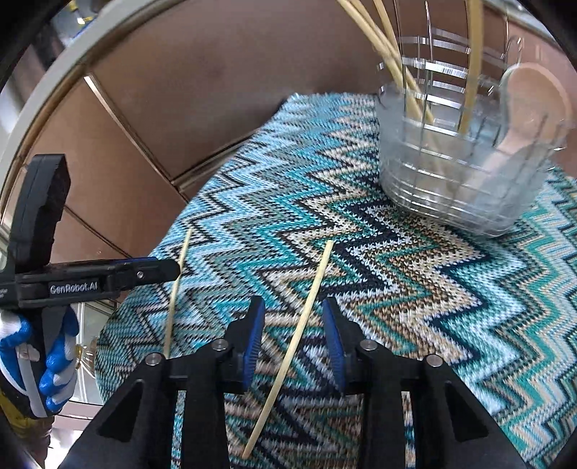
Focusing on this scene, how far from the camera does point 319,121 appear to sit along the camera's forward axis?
11.49 inches

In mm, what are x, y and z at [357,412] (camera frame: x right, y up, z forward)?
(43, -112, 114)

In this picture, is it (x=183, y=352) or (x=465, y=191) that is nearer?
(x=465, y=191)

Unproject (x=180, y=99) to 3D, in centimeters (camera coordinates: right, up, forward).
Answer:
(-18.7, 24.0, 27.3)

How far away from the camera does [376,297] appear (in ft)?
0.501

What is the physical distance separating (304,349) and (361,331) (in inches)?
2.81

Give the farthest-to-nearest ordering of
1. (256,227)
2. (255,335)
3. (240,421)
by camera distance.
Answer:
(256,227)
(240,421)
(255,335)

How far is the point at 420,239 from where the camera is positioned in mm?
163

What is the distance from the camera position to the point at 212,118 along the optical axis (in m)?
0.325

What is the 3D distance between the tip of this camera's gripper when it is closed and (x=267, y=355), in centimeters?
5.6

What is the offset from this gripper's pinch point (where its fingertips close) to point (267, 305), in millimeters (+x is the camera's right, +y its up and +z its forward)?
(-22, -11, 45)

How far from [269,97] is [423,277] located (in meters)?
0.369

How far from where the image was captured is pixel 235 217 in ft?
0.776

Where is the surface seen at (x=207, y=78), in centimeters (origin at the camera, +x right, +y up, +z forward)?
(-13.8, 26.9, 26.3)

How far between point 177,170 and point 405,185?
15.82 inches

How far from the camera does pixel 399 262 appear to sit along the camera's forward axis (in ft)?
0.527

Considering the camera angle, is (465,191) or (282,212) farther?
(282,212)

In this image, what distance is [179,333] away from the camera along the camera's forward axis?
18.1 centimetres

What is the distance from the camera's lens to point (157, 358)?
66 millimetres

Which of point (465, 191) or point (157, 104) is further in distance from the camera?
point (157, 104)

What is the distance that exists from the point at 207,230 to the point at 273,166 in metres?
0.112

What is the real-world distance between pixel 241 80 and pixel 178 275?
32.0 cm

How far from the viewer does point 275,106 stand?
348 mm

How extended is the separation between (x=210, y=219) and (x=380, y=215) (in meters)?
0.185

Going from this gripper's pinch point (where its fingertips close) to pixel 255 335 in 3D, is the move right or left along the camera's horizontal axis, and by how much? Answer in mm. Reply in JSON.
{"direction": "left", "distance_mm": 18}

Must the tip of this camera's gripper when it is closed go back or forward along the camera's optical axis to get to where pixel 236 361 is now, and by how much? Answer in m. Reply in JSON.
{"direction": "back", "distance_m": 0.055}

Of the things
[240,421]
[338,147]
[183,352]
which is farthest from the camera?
[338,147]
